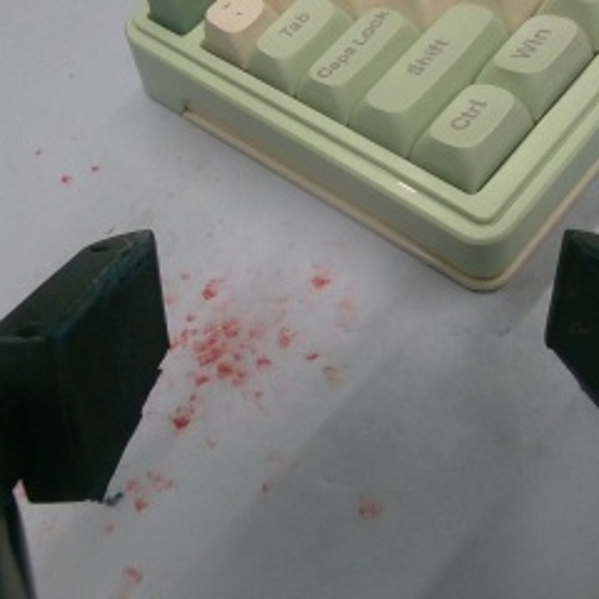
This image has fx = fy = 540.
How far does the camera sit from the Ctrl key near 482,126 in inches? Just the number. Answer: 4.5
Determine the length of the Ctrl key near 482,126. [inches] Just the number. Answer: 0.9
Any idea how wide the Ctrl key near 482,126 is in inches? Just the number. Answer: 0.6
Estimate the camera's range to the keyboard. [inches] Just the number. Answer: 4.9
